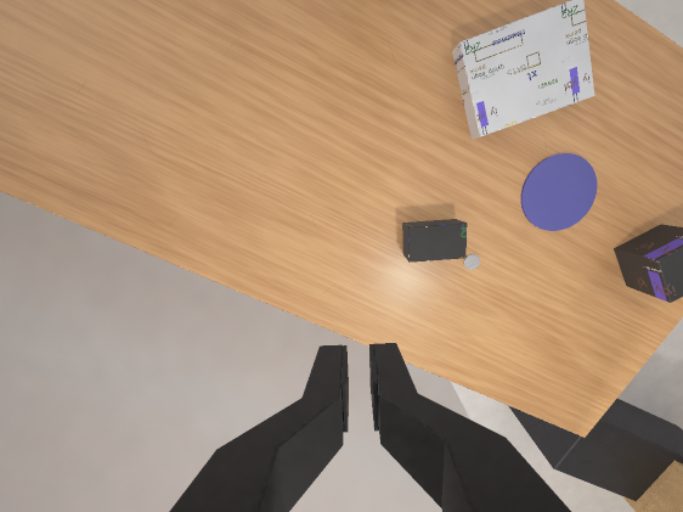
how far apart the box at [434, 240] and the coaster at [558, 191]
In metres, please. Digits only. 0.184
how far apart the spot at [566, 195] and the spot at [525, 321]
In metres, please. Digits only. 0.185
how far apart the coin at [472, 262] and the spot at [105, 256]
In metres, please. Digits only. 0.808
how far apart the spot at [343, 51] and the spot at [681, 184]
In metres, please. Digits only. 0.471
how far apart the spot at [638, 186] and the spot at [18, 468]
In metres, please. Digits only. 0.790
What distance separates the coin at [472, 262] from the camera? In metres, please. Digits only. 0.425
